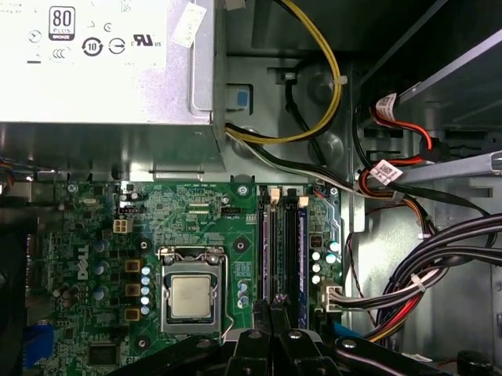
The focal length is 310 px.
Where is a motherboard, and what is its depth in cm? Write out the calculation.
Location: (150, 265)
Edge pixels: (38, 278), (340, 278)
Apparent size = 340 - 38 = 302 px
Real size ≈ 23.4 cm
Depth = focal length × real size / apparent size = 310 × 23.4 / 302 = 24.0 cm
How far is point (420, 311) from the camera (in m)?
0.267
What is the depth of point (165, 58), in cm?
10.6
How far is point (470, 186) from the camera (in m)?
0.213
